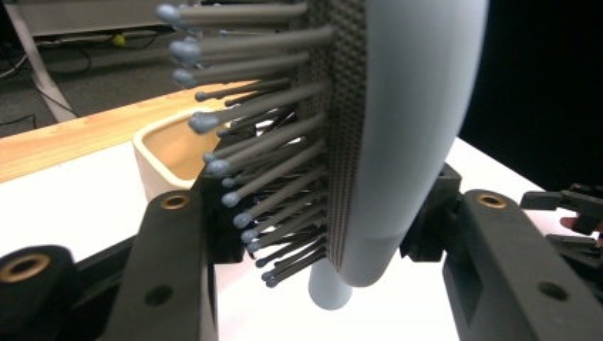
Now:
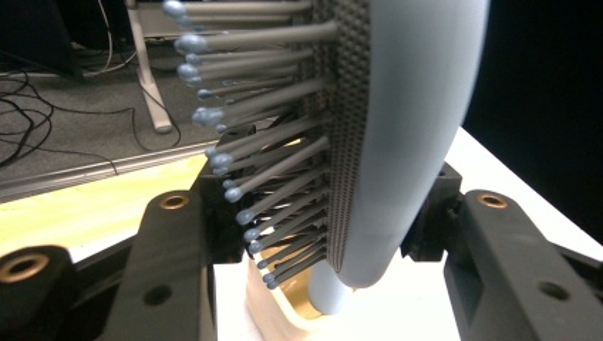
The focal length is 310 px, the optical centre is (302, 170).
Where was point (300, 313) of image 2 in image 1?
hidden
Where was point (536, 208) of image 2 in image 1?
hidden
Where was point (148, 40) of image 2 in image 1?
[40, 43]
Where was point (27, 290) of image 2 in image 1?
on the gripper
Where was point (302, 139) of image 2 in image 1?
moved
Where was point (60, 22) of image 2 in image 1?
out of view
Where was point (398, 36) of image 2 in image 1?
on the gripper
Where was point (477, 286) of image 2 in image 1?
on the gripper
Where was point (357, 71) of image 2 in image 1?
on the gripper
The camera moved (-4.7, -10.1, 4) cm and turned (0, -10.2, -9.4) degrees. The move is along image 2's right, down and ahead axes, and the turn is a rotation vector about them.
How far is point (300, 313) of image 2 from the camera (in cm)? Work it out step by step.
In image 1: hidden, so can't triangulate
Estimated depth ≈ 30.0 cm
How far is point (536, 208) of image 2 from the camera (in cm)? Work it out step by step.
In image 1: hidden, so can't triangulate
Estimated depth ≈ 46.7 cm
